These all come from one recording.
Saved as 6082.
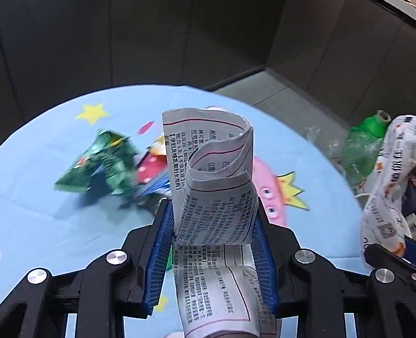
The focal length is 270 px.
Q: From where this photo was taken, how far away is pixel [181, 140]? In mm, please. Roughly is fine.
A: 95
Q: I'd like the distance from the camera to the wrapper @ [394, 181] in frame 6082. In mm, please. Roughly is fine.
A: 149
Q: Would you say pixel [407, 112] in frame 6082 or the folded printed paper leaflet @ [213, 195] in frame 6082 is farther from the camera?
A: pixel [407, 112] in frame 6082
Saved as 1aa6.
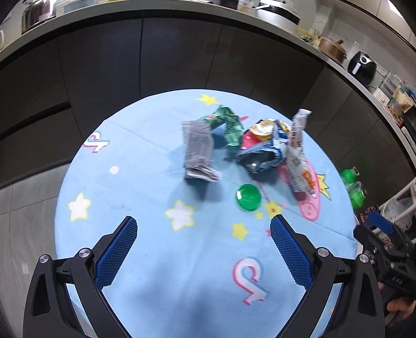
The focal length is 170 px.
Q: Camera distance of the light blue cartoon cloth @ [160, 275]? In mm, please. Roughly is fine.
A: 149
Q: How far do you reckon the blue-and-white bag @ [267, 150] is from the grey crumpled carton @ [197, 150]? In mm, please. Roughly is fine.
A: 91
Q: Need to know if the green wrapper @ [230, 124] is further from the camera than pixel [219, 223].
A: yes
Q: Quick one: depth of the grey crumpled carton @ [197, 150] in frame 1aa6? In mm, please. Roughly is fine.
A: 205
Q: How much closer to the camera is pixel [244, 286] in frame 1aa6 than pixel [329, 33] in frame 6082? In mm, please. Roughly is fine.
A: 991
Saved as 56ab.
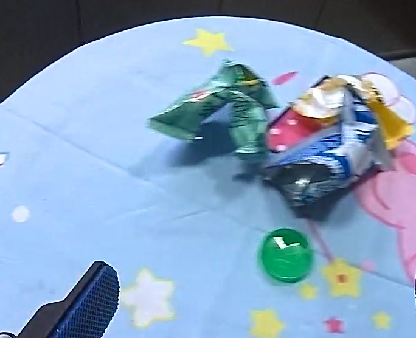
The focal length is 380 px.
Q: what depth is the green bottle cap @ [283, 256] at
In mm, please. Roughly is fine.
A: 246
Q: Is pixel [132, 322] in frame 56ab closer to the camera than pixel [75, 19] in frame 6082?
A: yes
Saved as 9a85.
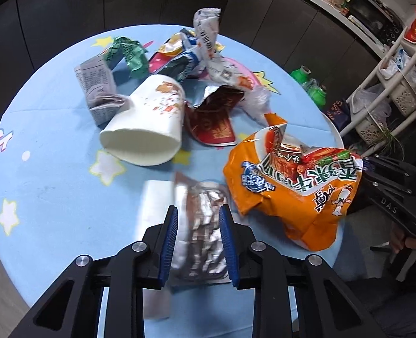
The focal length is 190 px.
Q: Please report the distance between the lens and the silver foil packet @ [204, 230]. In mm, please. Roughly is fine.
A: 120
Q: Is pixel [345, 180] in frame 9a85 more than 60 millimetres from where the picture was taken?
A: yes
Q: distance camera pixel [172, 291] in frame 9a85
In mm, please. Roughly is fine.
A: 136
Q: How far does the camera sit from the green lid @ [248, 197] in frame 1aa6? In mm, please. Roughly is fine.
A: 227
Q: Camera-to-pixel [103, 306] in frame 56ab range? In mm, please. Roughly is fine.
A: 106
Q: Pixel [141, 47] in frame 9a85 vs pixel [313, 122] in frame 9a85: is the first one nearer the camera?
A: yes
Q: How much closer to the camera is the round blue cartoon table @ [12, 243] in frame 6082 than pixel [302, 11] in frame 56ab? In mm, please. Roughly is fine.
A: 723
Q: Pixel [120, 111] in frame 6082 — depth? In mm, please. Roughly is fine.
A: 388
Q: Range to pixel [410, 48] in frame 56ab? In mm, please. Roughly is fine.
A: 1333
